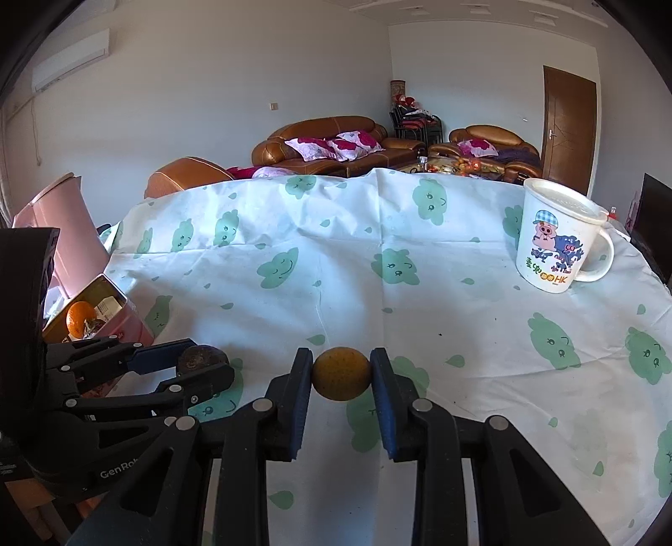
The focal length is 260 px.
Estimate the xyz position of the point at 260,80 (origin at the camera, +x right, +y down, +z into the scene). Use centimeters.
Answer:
(-85.3, -226.0, 201.7)

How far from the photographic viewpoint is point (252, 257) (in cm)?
30.1

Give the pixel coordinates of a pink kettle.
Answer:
(63,227)

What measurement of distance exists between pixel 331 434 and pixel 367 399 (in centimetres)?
3.0

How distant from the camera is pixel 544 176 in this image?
2.536 meters

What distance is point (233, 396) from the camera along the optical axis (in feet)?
0.515

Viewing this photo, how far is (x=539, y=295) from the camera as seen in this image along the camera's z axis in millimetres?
203

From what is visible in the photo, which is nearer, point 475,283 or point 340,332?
point 340,332

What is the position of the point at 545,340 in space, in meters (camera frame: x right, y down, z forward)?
(0.171, 0.042, 0.161)

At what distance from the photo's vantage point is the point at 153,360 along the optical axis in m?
0.140

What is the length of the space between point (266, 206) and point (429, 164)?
6.326ft

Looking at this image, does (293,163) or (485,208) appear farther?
(293,163)

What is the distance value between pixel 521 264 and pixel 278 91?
3121 millimetres

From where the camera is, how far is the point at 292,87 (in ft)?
7.615

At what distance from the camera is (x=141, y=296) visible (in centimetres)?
24.9

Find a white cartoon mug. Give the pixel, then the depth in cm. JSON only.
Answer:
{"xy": [550, 244], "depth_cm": 17.7}

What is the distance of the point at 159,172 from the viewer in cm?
111.7

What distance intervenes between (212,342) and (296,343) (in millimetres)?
75

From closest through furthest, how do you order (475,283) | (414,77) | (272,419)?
(272,419), (475,283), (414,77)

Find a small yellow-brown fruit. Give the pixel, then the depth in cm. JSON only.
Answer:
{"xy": [341, 376], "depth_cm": 10.5}
